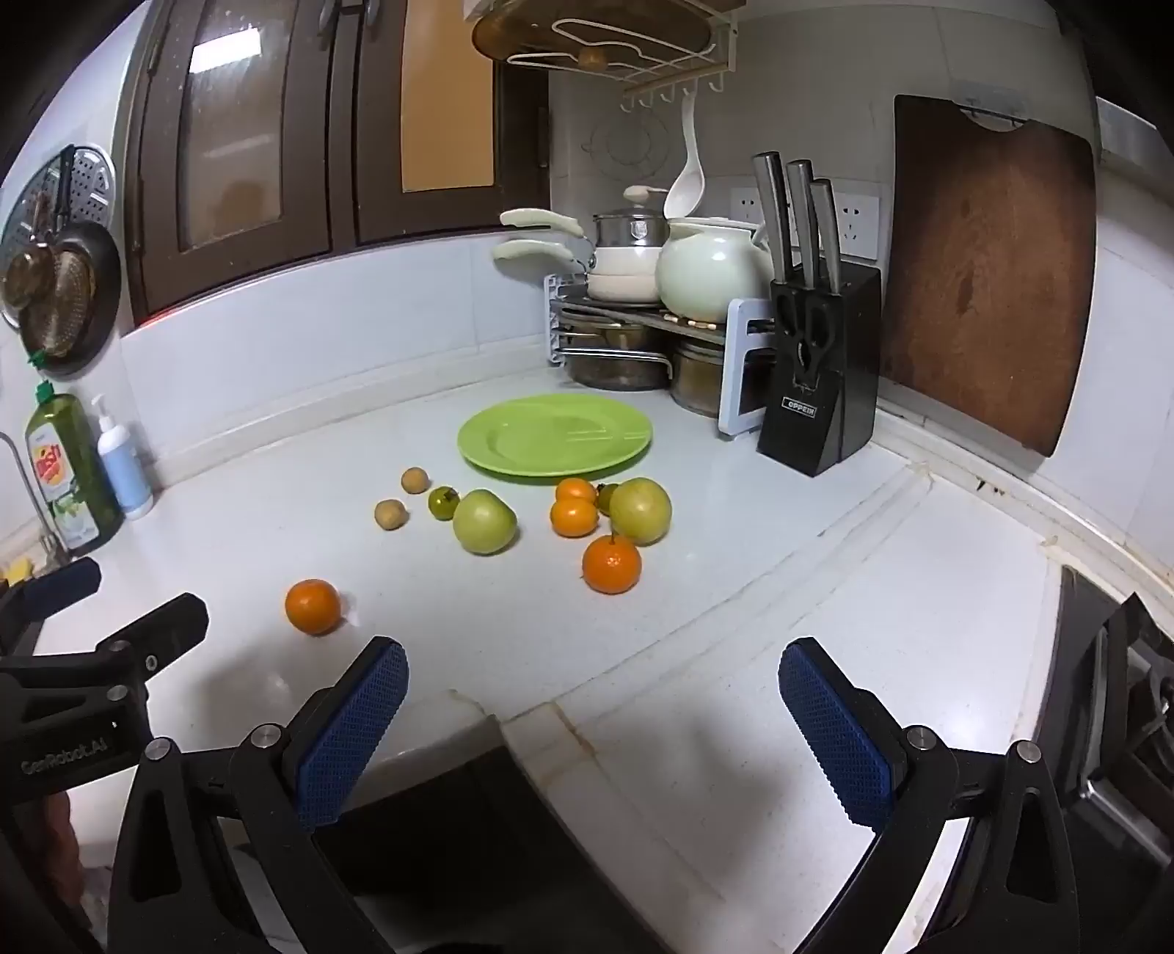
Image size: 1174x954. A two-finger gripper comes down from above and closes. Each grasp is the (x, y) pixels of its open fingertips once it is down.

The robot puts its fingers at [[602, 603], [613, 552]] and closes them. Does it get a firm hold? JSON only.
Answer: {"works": true}

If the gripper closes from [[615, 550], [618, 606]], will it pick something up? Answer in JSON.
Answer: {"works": true}

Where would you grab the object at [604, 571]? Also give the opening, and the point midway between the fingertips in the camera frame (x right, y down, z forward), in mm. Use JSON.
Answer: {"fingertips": [[566, 571], [656, 577]], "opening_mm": 64, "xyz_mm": [12, 49, 319]}

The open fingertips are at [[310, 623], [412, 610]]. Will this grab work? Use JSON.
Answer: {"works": false, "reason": "finger_hits_object"}

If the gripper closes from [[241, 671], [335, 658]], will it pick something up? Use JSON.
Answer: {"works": false, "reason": "misses"}

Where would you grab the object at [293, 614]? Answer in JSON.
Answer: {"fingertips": [[274, 620], [366, 605]]}

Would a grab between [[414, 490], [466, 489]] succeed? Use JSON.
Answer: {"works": false, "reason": "finger_hits_object"}

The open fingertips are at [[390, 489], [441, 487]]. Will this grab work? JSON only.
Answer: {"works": true}

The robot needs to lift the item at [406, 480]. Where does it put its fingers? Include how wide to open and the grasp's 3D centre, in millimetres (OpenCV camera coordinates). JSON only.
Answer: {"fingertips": [[386, 489], [448, 483]], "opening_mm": 67, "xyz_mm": [-179, -18, 431]}

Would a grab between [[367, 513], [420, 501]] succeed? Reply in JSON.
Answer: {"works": false, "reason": "misses"}

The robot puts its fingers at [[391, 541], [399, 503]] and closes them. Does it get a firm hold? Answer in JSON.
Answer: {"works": true}

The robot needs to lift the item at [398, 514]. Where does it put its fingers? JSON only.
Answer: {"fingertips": [[366, 532], [418, 509]]}

